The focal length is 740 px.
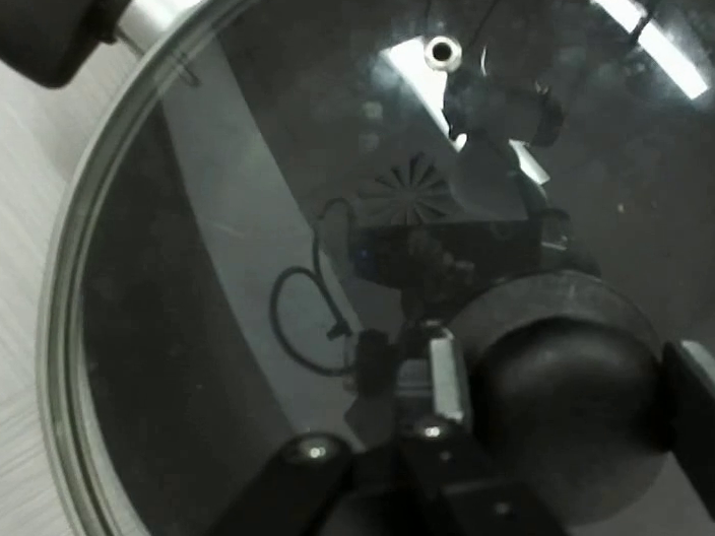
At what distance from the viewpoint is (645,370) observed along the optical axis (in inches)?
6.17

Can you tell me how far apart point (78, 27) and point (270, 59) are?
55 millimetres

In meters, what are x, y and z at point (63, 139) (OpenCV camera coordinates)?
(-0.116, -0.051, 0.311)

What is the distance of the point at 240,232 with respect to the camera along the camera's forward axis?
8.88 inches

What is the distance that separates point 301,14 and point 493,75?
0.056 meters

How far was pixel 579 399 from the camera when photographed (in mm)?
154

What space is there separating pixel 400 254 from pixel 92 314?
0.092 m

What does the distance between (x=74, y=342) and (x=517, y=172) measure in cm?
13.9

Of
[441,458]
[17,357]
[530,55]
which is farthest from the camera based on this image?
[17,357]

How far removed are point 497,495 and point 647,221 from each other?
0.143 meters

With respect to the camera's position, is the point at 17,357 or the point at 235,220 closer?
the point at 235,220

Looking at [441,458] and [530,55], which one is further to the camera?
[530,55]

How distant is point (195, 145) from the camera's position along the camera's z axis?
0.223 meters

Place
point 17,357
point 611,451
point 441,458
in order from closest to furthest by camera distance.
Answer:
point 441,458
point 611,451
point 17,357

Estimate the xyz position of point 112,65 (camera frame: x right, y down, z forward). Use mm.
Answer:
(-94, -78, 305)

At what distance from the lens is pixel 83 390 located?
0.227 metres

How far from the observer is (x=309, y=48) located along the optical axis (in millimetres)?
216

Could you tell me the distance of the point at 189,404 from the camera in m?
0.231

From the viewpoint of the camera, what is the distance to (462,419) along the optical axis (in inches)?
5.07

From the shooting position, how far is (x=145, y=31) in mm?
225

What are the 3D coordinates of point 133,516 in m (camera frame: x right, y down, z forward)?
(-0.066, 0.074, 0.226)

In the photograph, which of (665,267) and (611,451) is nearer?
(611,451)

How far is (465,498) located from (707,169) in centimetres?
15.6
